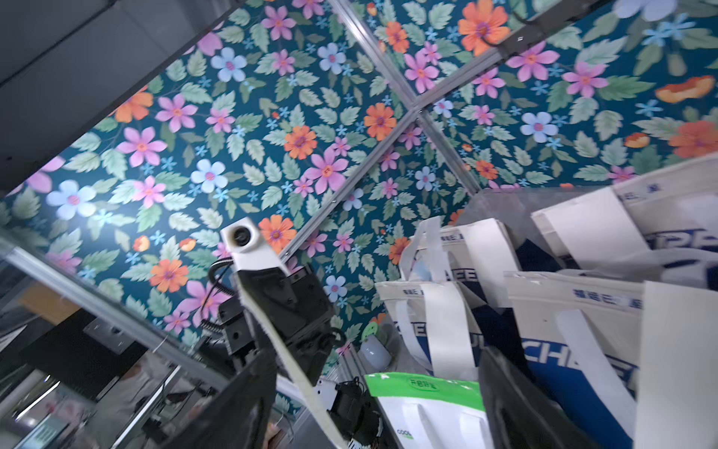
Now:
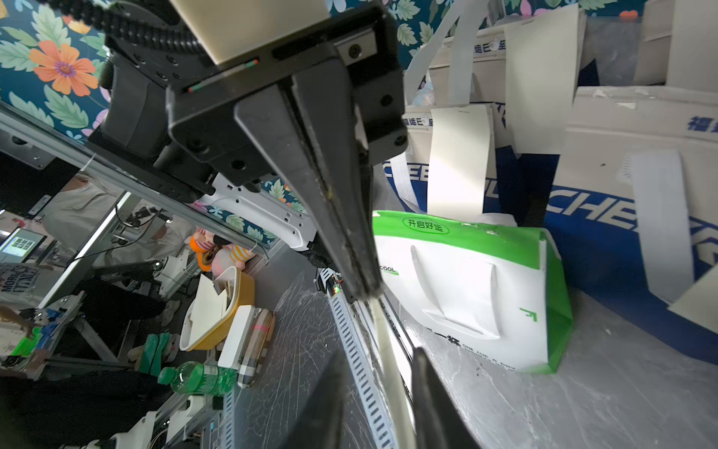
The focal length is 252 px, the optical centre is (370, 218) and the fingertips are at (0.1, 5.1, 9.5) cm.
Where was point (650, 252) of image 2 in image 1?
[599, 388]
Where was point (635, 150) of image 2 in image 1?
[557, 310]
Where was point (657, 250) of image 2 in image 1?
[603, 385]
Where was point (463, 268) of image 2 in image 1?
[460, 423]
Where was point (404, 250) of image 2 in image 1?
[413, 410]
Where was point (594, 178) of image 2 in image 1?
[546, 331]
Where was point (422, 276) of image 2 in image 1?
[432, 436]
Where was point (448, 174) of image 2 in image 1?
[441, 331]
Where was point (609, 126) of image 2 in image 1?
[533, 295]
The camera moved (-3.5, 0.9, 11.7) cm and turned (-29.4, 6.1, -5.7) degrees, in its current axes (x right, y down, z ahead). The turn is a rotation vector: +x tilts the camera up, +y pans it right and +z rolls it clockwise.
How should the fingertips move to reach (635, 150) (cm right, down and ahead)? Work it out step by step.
Match in image 1: (557, 310)
Lens distortion: small
Without the rotation = (557, 310) rotated by (29.4, -6.1, 5.7) degrees = (506, 190)
Parallax in x = 506 - 635 = -129 px
Pixels from centre = 506 - 370 = 136 px
Depth = (focal length * move right - pixels from centre * move ahead) / parallax = (252 * (-3.5) - 136 * 11.7) / (-129) = (-882 - 1591.2) / (-129) = -2473.2 / (-129) = 19.2 cm
Right of the camera ~ 20.3 cm
Down from the camera ~ -4.8 cm
From the fingertips = (right, down, depth) - fingertips = (20.3, -4.8, 19.2) - (0.1, 5.1, 9.5) = (20.2, -9.9, 9.7) cm
If I closed now, would that point be between the fingertips? no
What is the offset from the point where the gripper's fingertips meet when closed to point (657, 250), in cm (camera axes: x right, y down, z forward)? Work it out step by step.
Match in image 1: (603, 385)
Lens distortion: small
Without the rotation = (603, 385) rotated by (29.4, -6.1, 5.7) degrees = (517, 246)
Parallax in x = 517 - 657 = -140 px
Pixels from centre = 517 - 370 = 147 px
Depth = (focal length * move right - pixels from centre * move ahead) / parallax = (252 * (-3.5) - 147 * 11.7) / (-140) = (-882 - 1719.9) / (-140) = -2601.9 / (-140) = 18.6 cm
Right of the camera ~ 21.3 cm
Down from the camera ~ 2.2 cm
From the fingertips = (right, down, depth) - fingertips = (21.3, 2.2, 18.6) - (0.1, 5.1, 9.5) = (21.2, -2.9, 9.1) cm
If I closed now, would that point be between the fingertips? no
